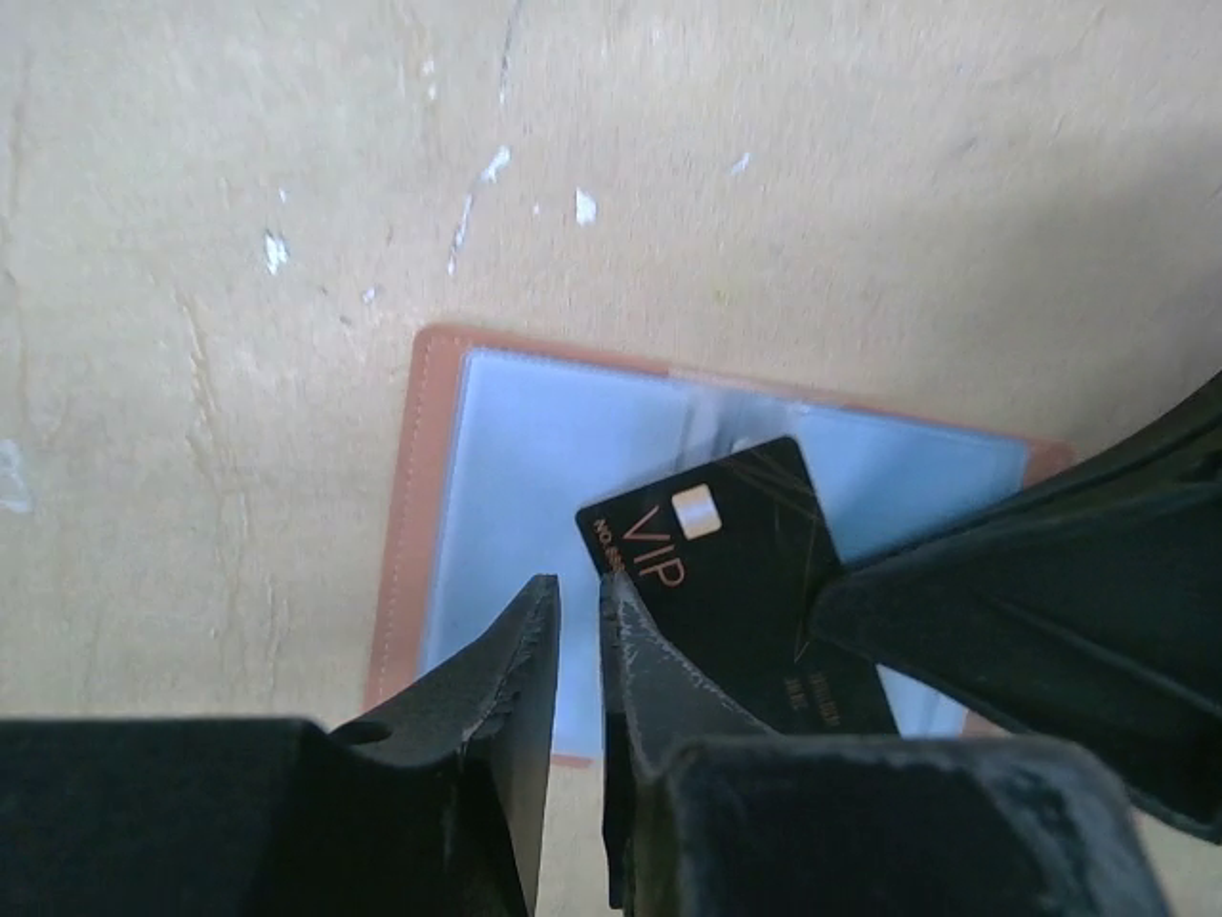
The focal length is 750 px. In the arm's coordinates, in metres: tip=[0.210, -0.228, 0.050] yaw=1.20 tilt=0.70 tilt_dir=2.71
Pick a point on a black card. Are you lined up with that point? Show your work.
Black card: at (726, 564)
Spot straight below the gripper: (578, 550)
Error right in the picture ≈ 0.034 m
Error up in the picture ≈ -0.002 m
Picture right, in the arm's axes = (cos(yaw), sin(yaw)) = (cos(1.20), sin(1.20)) = (0.362, 0.932)
Picture up, in the arm's axes = (-sin(yaw), cos(yaw)) = (-0.932, 0.362)
Move = error right × picture right + error up × picture up = 0.034 × (0.362, 0.932) + (-0.002) × (-0.932, 0.362) = (0.014, 0.031) m
Target = tip + move = (0.210, -0.228) + (0.014, 0.031) = (0.224, -0.197) m
Length of the move = √(0.014² + 0.031²) = 0.034 m
Lined up (within 0.02 m)? 0.034 ≥ 0.02, so no
